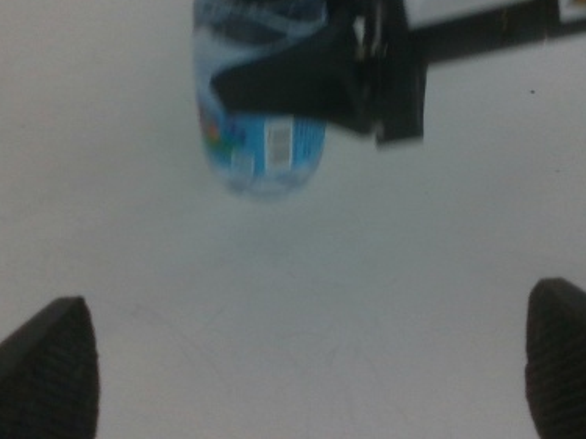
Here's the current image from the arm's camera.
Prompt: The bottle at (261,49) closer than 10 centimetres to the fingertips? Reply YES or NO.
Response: NO.

